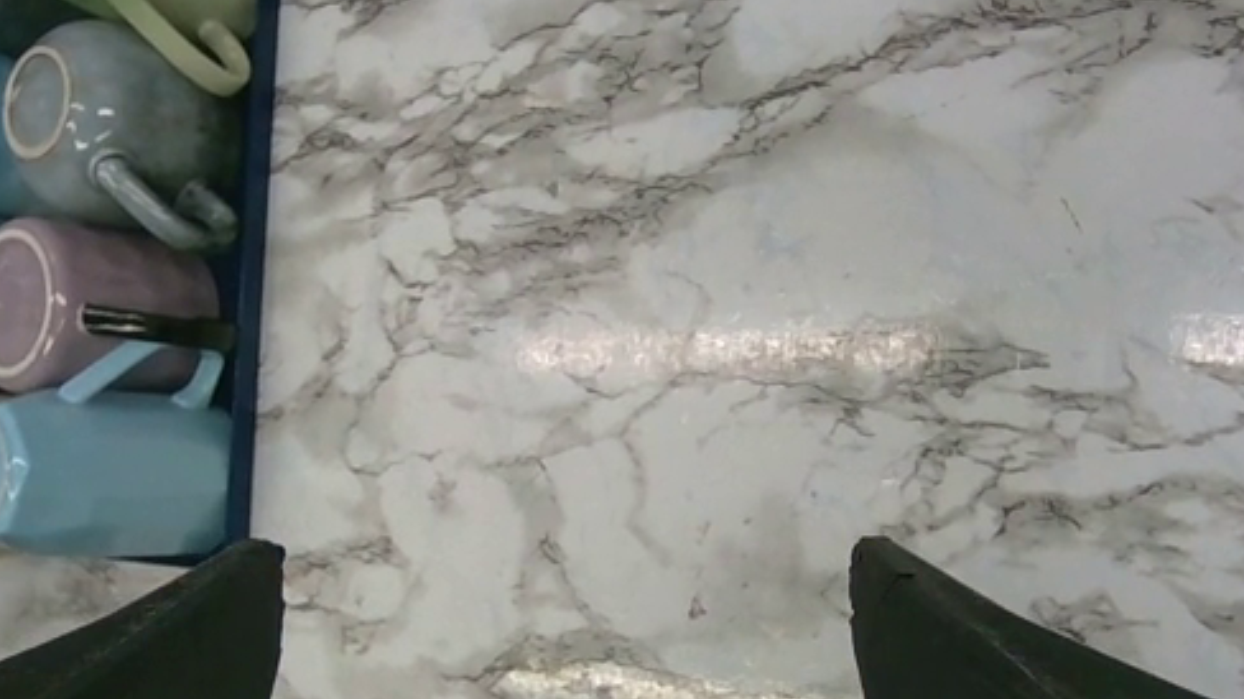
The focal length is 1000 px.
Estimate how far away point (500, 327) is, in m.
0.435
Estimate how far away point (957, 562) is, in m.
0.339
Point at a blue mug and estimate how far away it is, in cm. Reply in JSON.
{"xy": [82, 468], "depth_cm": 43.4}
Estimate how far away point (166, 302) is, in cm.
49.2
